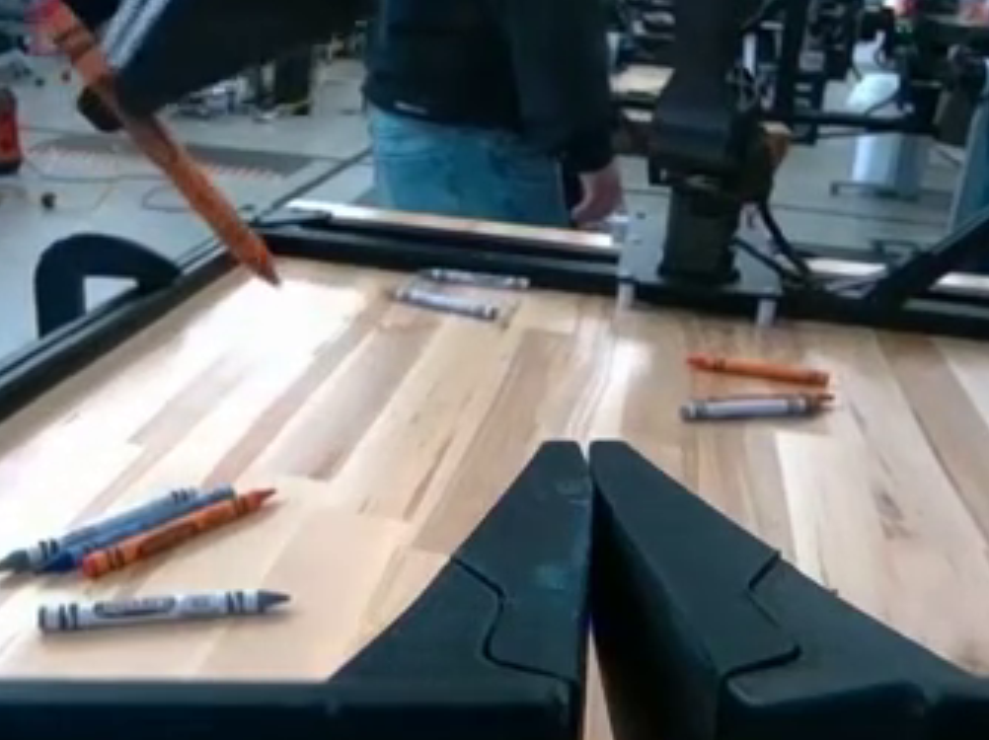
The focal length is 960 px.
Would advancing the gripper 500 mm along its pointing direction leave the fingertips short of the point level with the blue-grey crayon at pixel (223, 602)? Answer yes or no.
No
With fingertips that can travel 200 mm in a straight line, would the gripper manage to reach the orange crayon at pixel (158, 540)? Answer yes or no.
No
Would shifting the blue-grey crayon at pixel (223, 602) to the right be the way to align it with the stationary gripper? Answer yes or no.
Yes
